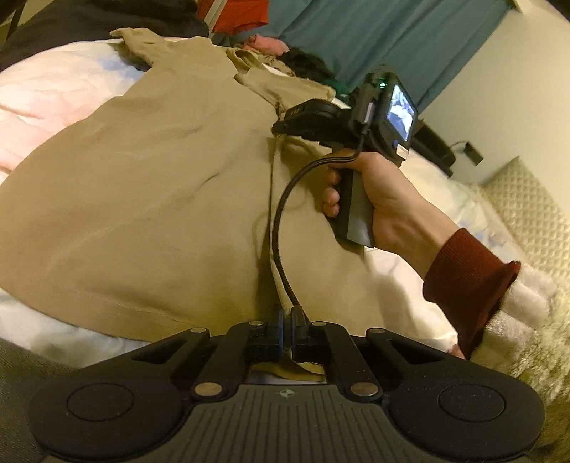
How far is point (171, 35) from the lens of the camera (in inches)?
16.01

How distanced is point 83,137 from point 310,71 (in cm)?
136.7

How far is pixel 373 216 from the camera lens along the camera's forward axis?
0.826 feet

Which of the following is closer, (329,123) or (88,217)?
(88,217)

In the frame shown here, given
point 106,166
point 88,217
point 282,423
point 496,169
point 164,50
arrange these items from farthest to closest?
point 496,169 → point 164,50 → point 106,166 → point 88,217 → point 282,423

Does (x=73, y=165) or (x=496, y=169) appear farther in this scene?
(x=496, y=169)

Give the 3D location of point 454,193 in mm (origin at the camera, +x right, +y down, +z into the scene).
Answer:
(566, -183, 782)

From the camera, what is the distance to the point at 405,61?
144.4 cm

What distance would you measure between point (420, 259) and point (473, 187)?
1.373 metres

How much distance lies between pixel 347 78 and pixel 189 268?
186.3 cm

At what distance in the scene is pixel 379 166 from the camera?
23.0 cm

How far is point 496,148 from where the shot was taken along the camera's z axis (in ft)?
4.032

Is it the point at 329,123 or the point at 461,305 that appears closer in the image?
the point at 461,305

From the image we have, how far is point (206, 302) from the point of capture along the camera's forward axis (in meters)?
0.152

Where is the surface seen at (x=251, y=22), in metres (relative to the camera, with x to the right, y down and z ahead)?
(-0.183, -1.055, 0.910)

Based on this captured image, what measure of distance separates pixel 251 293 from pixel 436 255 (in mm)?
158

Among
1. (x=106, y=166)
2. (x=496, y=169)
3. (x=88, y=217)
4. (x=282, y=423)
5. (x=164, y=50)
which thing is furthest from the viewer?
(x=496, y=169)

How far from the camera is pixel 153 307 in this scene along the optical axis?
13.4 centimetres

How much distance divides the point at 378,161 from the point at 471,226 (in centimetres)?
70.7

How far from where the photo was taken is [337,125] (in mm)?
239

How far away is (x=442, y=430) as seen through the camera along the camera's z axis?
40mm

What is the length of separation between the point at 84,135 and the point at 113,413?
23.6 cm

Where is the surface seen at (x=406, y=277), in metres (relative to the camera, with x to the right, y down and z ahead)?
(0.143, 0.037, 0.304)
